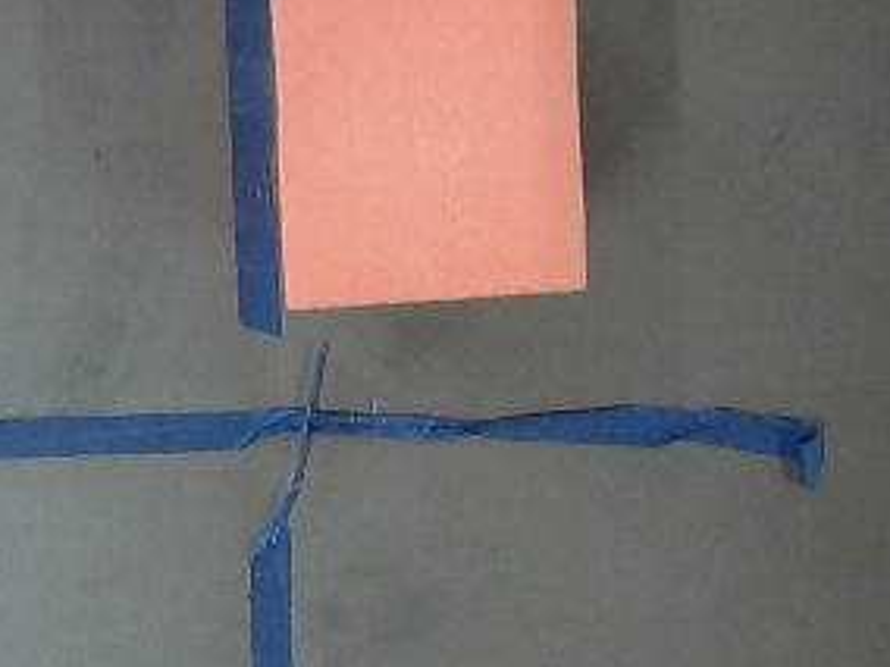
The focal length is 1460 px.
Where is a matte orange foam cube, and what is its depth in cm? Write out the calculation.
Position in the image: (424, 92)
Endpoints: (280, 148), (577, 132)
Size in the image = √((577 - 280)² + (148 - 132)²) = 297 px
Physical size ≈ 5.7 cm
Distance from the camera = focal length · physical size / size in the image = 1460 · 5.7 / 297 = 28.0 cm
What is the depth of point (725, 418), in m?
0.352
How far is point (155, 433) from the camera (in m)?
0.351
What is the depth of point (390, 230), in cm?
28.3
